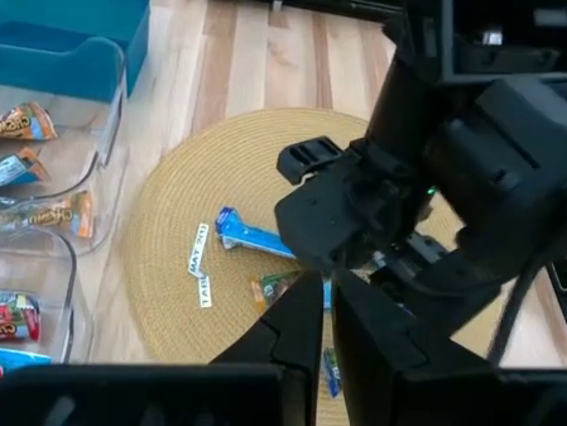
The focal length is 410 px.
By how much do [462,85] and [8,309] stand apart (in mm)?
328

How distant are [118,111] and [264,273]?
0.619 feet

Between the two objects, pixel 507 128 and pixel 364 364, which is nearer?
pixel 364 364

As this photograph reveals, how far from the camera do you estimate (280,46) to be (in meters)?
0.566

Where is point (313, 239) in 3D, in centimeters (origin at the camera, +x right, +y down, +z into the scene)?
(1.7, 1.5, 23.0)

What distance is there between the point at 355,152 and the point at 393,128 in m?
0.035

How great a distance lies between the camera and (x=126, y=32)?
501 millimetres

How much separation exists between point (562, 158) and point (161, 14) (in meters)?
0.549

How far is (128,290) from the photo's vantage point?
0.349 meters

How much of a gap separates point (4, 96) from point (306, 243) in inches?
15.68

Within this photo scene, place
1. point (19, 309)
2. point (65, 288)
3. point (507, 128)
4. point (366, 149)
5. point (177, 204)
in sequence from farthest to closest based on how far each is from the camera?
point (177, 204)
point (65, 288)
point (19, 309)
point (366, 149)
point (507, 128)

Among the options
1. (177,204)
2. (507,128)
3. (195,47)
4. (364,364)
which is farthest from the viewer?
(195,47)

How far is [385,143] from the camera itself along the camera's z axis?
0.767ft

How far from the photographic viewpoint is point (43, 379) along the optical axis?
1.34 inches

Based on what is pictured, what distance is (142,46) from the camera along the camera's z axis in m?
0.480

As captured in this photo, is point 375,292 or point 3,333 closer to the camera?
point 375,292

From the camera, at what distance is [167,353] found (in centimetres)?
32.6

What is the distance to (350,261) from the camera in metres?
0.246

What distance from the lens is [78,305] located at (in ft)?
1.102

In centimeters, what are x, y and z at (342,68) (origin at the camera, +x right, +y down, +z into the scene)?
(8.2, -19.7, 56.2)

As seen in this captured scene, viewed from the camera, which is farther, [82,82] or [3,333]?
[82,82]

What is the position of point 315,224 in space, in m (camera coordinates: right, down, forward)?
(0.018, 0.007, 0.235)

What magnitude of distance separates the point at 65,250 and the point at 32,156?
0.091 meters
